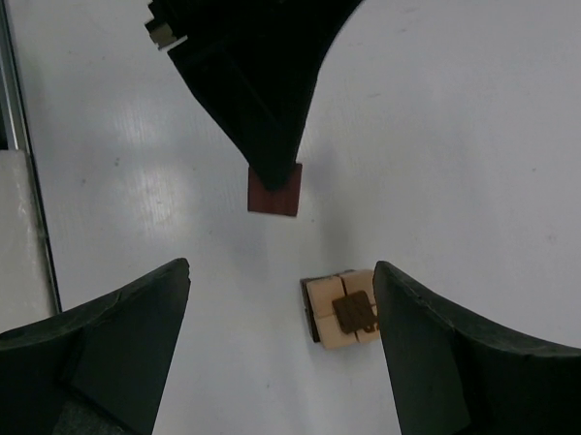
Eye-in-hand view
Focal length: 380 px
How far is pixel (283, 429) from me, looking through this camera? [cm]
40.3 centimetres
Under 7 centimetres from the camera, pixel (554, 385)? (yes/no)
yes
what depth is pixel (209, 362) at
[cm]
40.4 centimetres
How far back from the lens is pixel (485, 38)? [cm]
45.3 centimetres
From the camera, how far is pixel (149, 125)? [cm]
42.1 centimetres
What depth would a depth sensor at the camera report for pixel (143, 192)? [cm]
41.5 centimetres
